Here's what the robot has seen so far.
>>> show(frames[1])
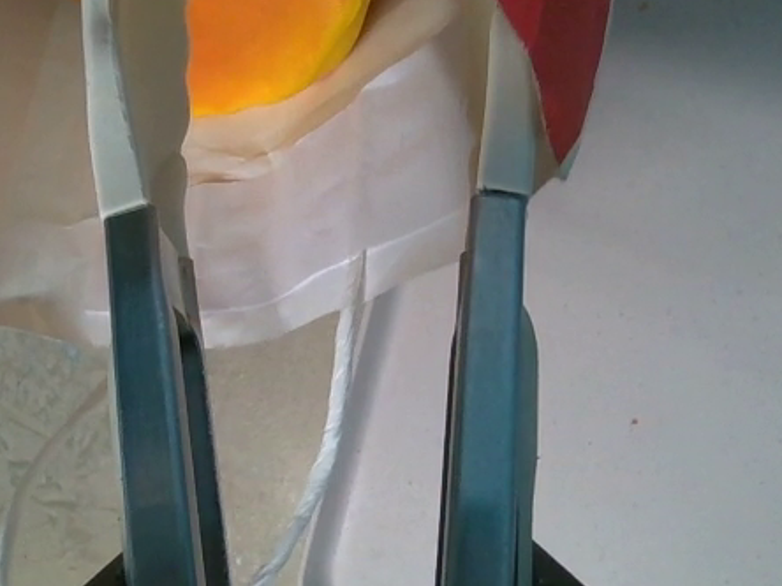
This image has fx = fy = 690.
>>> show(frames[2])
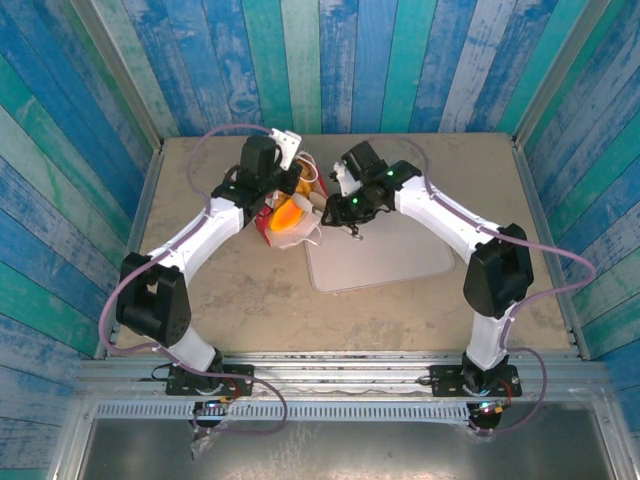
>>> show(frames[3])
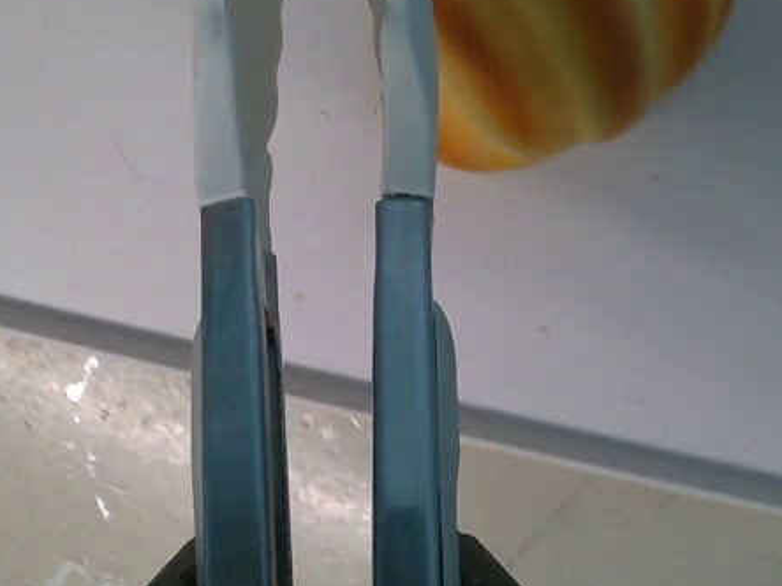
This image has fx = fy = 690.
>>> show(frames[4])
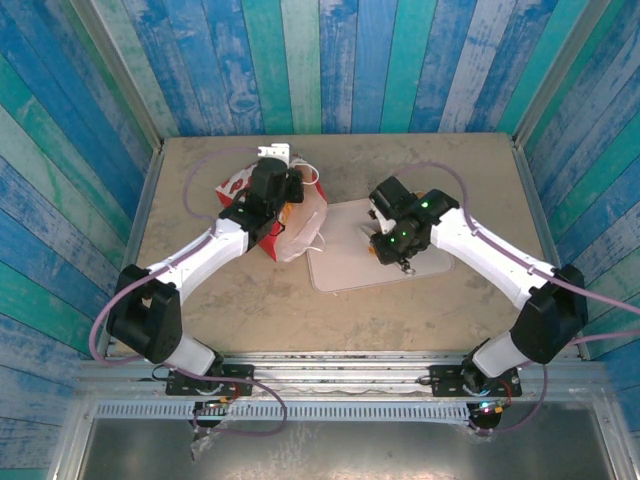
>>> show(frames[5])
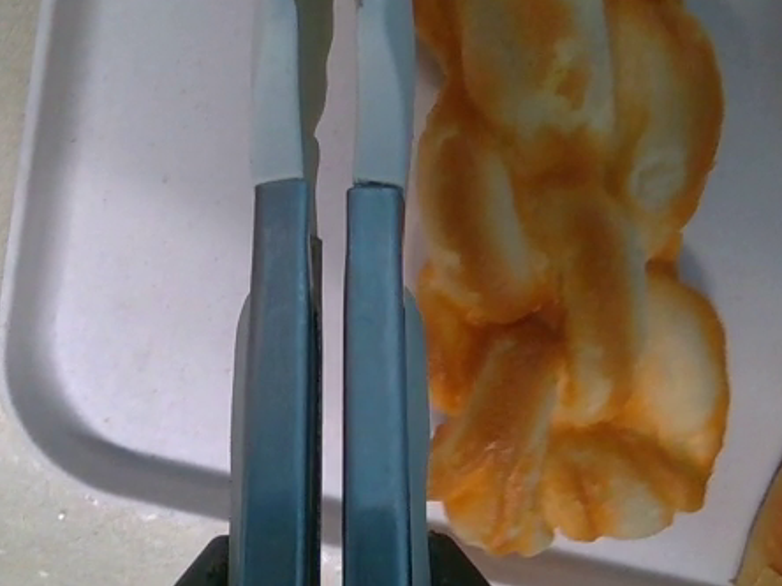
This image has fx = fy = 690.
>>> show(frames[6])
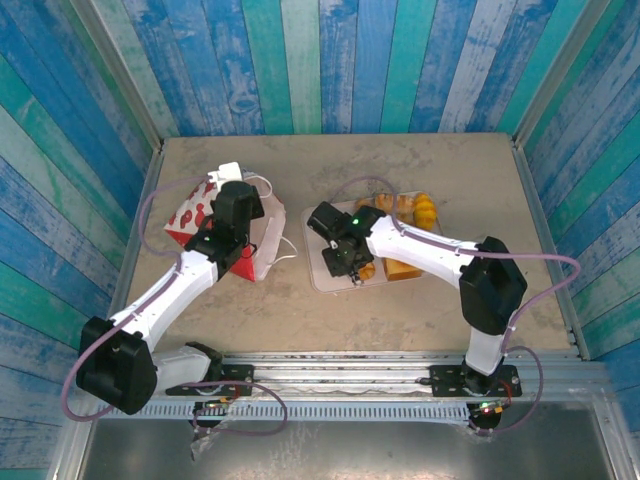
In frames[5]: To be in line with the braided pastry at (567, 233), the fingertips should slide 4.6 centimetres to the right.
